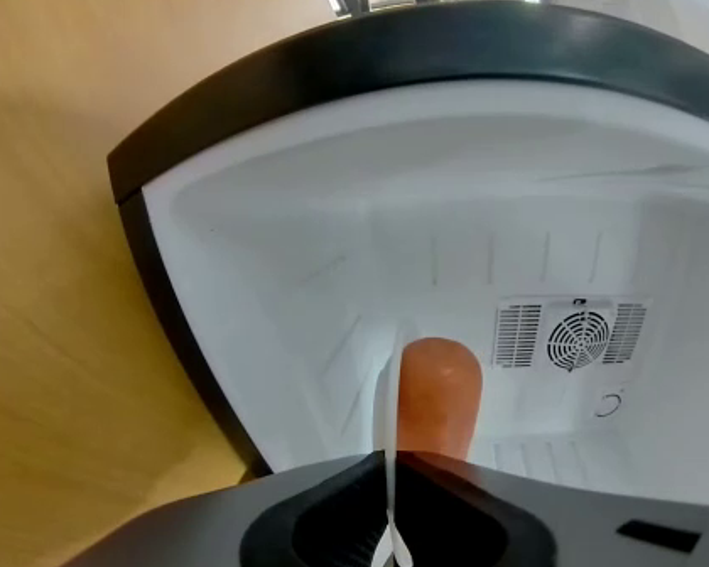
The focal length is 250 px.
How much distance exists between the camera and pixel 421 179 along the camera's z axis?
0.774 feet

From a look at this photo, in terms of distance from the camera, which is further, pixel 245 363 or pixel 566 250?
pixel 566 250

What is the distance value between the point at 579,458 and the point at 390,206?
432 mm

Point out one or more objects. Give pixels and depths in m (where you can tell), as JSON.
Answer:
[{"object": "sausage", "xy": [438, 399]}, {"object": "fan grille", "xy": [573, 334], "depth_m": 0.237}]

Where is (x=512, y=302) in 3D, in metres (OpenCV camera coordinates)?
(0.177, 0.017, 0.254)

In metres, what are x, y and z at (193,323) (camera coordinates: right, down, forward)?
(-0.067, 0.014, 0.097)

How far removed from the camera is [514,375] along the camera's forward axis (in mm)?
280

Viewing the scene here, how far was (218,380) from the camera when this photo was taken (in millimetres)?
104

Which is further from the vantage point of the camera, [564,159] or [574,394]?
[574,394]

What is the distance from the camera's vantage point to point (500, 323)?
0.872 ft

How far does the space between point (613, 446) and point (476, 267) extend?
363 millimetres

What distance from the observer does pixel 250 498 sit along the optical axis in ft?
0.20

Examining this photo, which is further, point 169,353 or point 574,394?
point 574,394

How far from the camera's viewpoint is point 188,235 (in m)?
0.09

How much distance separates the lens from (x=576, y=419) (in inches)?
10.44

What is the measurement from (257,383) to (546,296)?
0.956 ft

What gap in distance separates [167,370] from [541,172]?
325 mm

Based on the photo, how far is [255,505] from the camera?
57 millimetres
